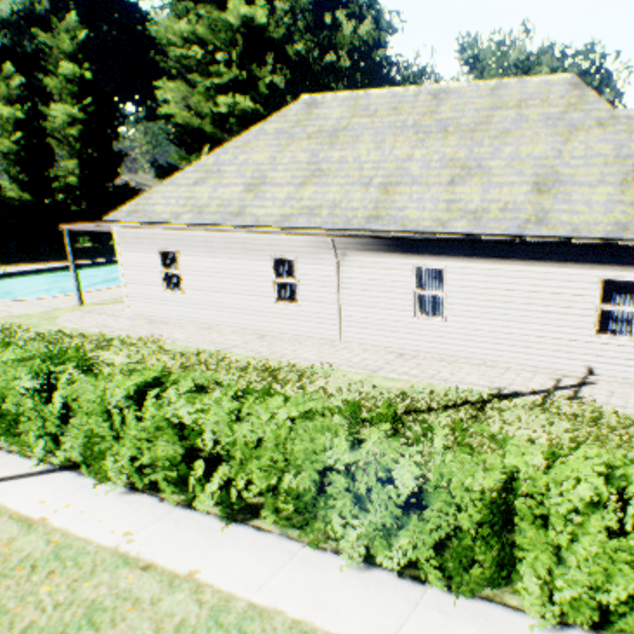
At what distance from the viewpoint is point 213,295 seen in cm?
2026

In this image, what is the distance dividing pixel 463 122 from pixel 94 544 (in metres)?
15.4

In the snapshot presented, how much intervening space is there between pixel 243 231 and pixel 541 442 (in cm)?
1179

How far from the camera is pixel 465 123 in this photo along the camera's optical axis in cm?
1740

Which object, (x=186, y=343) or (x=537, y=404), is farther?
(x=186, y=343)

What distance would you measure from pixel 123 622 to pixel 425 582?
3321 millimetres

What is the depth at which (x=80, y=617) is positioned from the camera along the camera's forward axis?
6233mm

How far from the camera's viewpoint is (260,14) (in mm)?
44728

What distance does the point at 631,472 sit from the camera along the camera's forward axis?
208 inches

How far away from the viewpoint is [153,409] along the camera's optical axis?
8.15 m

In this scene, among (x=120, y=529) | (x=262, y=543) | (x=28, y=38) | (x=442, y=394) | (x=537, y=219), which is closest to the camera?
(x=262, y=543)

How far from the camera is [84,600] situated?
21.4ft

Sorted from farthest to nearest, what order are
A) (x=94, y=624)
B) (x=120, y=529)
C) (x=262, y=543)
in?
(x=120, y=529) > (x=262, y=543) > (x=94, y=624)

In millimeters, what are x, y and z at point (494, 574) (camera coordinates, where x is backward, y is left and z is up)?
(-5785, -2020, -2930)

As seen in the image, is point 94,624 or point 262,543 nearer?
point 94,624

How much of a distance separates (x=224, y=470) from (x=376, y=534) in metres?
2.36

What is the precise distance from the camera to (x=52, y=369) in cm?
1003

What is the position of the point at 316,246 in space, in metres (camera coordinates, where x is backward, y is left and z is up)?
(-17.39, -0.12, 2.05)

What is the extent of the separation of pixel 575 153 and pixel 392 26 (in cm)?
6662

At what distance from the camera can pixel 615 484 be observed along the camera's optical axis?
5087mm

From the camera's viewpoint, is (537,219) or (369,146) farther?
(369,146)

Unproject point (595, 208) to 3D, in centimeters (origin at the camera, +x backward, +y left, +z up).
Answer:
(-1301, -685, 266)

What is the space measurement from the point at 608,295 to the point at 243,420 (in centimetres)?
994
